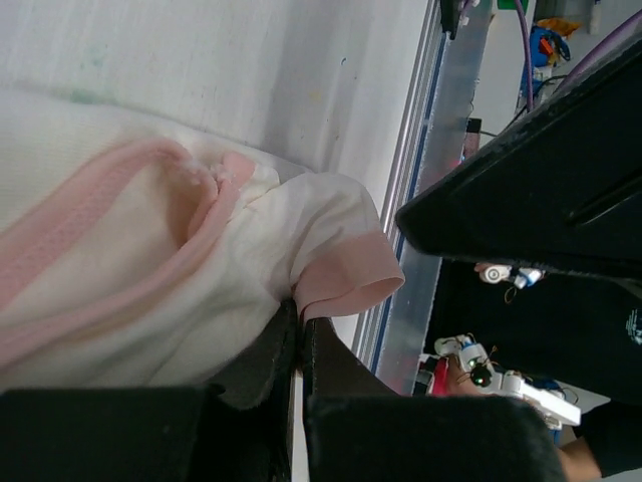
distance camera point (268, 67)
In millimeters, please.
112 millimeters
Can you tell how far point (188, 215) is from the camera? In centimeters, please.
8.8 centimeters
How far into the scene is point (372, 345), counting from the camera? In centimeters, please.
32.0 centimeters
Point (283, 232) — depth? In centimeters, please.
12.0 centimeters
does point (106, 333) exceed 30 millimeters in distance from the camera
yes
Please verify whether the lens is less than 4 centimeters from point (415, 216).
no
